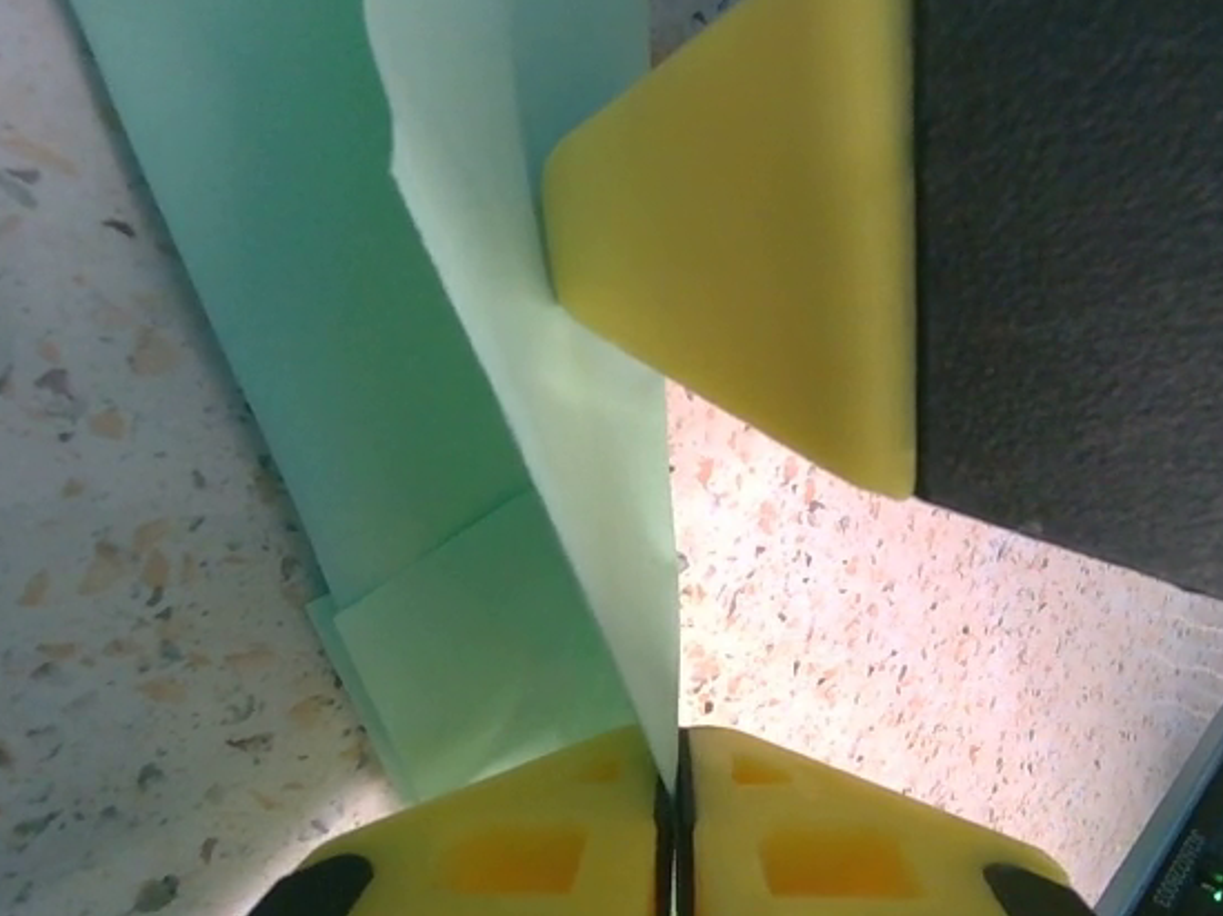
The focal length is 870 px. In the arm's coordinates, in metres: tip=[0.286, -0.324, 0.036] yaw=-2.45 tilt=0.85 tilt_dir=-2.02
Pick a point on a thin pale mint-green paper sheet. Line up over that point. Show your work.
Thin pale mint-green paper sheet: at (223, 21)
Going straight down, the gripper lands at: (539, 695)
Gap right in the picture: about -0.032 m
Gap up in the picture: about 0.074 m
Picture right, in the arm's axes = (cos(yaw), sin(yaw)) = (cos(-2.45), sin(-2.45)) = (-0.770, -0.638)
Picture up, in the arm's axes = (-sin(yaw), cos(yaw)) = (0.638, -0.770)
Move = gap right * picture right + gap up * picture up = -0.032 * (-0.770, -0.638) + 0.074 * (0.638, -0.770) = (0.072, -0.037) m
Goal = tip + move = (0.286, -0.324) + (0.072, -0.037) = (0.358, -0.361) m
Distance to move = sqrt(0.072^2 + (-0.037)^2) = 0.081 m
Lined up to begin with (within 0.02 m)? 0.081 >= 0.02, so no
